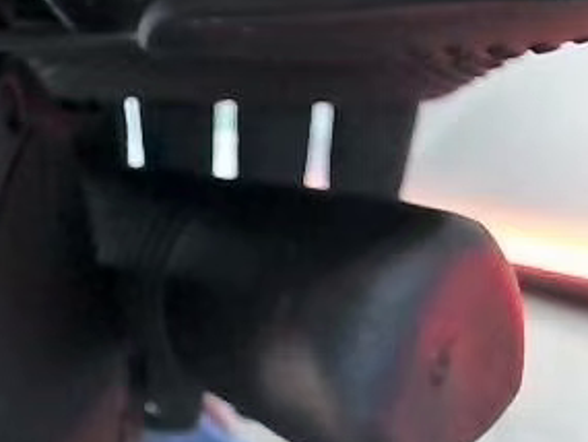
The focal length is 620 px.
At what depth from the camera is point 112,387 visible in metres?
0.076

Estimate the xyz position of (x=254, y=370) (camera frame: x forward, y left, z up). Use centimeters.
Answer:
(7.4, 0.5, -1.8)

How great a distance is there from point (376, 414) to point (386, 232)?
2.1cm

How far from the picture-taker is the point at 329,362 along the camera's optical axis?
70mm

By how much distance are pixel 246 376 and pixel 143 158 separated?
4.2 cm

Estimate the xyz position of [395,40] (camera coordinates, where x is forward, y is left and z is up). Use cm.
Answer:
(6.6, -0.9, 1.7)

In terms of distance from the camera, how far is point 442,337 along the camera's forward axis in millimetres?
76

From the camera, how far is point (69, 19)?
0.208ft

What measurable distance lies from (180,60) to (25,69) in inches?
0.64

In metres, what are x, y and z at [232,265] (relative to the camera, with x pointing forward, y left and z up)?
(0.079, 0.008, -0.006)

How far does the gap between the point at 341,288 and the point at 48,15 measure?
42 millimetres

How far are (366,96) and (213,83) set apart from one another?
0.74 inches

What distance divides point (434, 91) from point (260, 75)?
2.2 cm

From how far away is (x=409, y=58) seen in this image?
7.1 cm

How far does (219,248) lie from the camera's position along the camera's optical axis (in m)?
0.082

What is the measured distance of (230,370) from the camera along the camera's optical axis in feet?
0.252

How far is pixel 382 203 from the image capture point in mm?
80

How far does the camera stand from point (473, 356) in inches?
3.13
